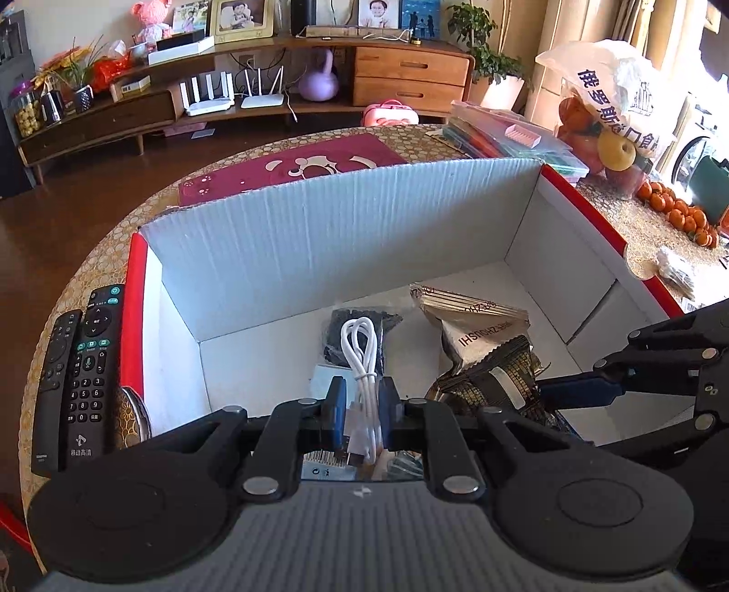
Distance of the surface at (x=380, y=39) from the lens?
1166 millimeters.
distance camera the surface at (x=297, y=52)
1306 millimeters.
How far does the camera sit from the surface at (x=540, y=550)?
39 millimeters.
Tell me how far it is between the surface at (x=313, y=387) and the surface at (x=297, y=52).
1715 millimeters.
Looking from the camera, how much further away is the surface at (x=102, y=353) than the surface at (x=284, y=187)?
28 millimeters.
